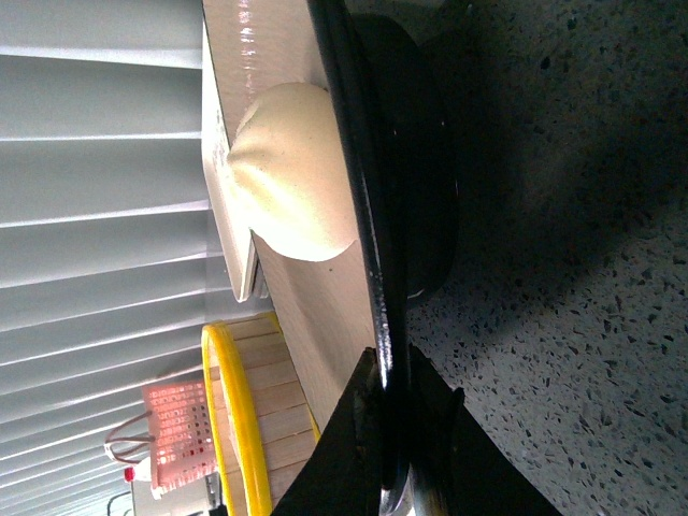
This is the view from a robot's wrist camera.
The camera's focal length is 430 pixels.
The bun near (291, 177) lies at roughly 122 mm from the camera.
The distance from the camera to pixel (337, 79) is 63 mm.
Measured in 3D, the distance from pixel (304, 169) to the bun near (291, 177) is 5 mm.
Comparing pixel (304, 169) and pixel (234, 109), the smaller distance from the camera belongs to pixel (304, 169).
